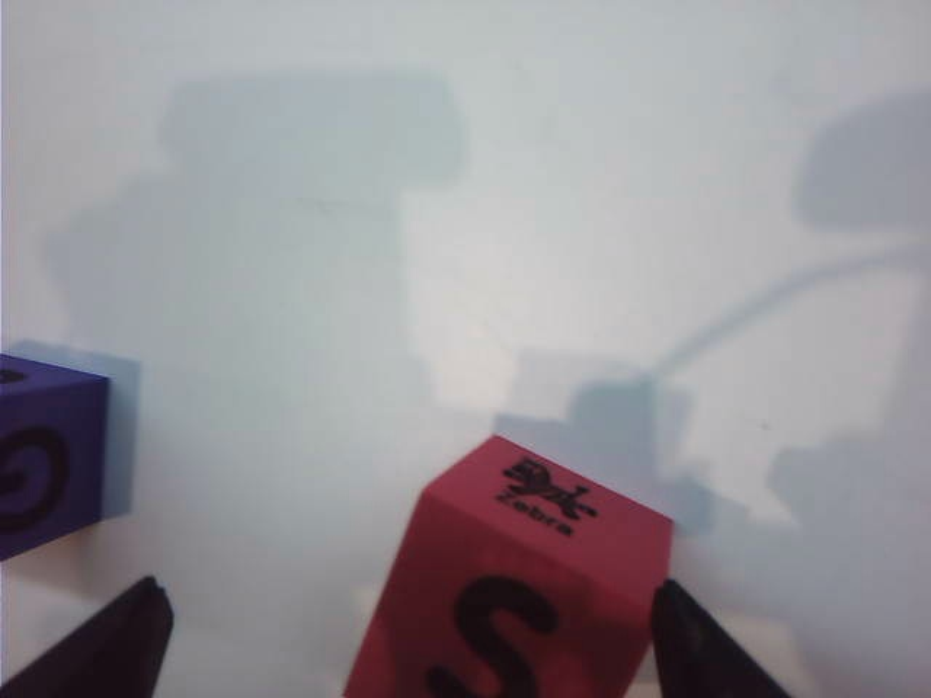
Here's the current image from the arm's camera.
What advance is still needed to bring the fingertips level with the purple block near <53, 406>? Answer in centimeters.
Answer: About 9.4 centimeters.
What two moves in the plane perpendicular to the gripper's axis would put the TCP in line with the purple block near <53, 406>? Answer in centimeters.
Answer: 11.8 centimeters to the left; 3.6 centimeters down.
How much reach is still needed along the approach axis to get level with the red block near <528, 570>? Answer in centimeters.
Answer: About 2.2 centimeters.
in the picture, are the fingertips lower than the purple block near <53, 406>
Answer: Yes.
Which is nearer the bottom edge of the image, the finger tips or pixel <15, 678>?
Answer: Pixel <15, 678>.
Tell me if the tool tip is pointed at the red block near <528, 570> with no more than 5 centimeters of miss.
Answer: Yes.
